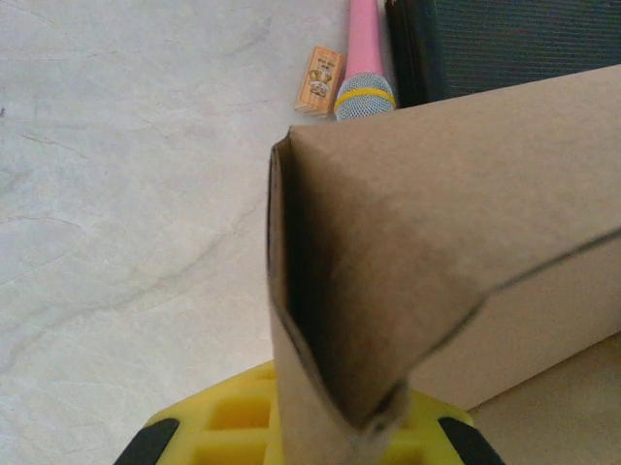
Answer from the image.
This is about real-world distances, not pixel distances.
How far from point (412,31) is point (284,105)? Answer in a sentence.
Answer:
The vector from point (284,105) to point (412,31) has a length of 0.125 meters.
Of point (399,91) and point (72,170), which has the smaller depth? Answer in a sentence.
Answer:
Of the two, point (399,91) and point (72,170), the one nearest the camera is point (72,170).
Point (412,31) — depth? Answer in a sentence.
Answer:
The z-distance from the camera to point (412,31) is 0.322 meters.
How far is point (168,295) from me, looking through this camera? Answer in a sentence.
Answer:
In this image, the depth of point (168,295) is roughly 0.301 meters.
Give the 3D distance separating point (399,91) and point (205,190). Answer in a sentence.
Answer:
From point (399,91) to point (205,190) it is 0.202 meters.
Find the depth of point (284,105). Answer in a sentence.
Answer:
As far as I can tell, point (284,105) is 0.343 meters from the camera.
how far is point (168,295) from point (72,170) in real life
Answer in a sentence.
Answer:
A string stretched from point (72,170) to point (168,295) would measure 0.124 meters.
